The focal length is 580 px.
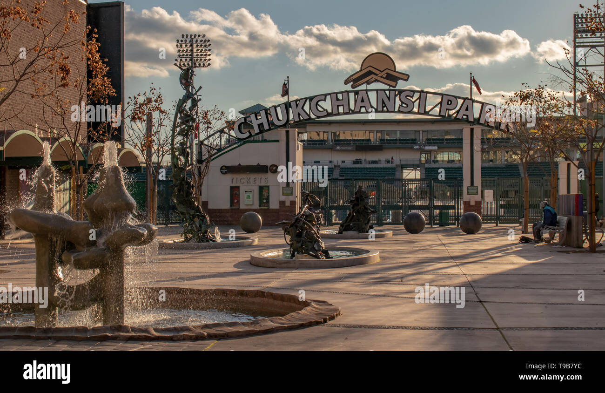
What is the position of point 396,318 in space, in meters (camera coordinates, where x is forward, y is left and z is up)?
(7.31, -1.19, -1.54)

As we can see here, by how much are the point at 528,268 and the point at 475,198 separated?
1885 centimetres

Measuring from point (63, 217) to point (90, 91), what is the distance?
45.1 ft

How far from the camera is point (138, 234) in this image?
275 inches

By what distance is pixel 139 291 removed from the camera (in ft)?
28.8

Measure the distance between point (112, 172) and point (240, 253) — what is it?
32.2 feet

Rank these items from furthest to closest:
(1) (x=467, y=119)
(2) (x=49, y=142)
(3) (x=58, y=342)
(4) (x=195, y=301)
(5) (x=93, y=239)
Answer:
1. (1) (x=467, y=119)
2. (2) (x=49, y=142)
3. (4) (x=195, y=301)
4. (5) (x=93, y=239)
5. (3) (x=58, y=342)

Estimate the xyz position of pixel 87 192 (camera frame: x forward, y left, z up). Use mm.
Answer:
(30766, 11455, 236)

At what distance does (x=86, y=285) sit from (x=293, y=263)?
6.43 metres

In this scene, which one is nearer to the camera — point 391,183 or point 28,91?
point 28,91

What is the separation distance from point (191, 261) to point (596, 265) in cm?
959

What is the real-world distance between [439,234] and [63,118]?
15.3 m

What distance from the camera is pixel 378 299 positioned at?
8.78 m

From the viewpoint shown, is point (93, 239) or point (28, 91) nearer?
point (93, 239)

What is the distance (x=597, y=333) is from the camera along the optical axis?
6383 mm

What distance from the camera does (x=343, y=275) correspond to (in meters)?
11.7

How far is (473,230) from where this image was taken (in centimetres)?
2389

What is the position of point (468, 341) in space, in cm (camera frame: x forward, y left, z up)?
(603, -174, -151)

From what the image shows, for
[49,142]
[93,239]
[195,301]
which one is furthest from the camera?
[49,142]

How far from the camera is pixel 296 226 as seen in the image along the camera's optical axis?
13.8 m

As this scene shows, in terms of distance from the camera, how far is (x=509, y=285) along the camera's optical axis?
10.2 m

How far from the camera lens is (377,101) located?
1169 inches

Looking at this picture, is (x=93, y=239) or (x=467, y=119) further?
(x=467, y=119)
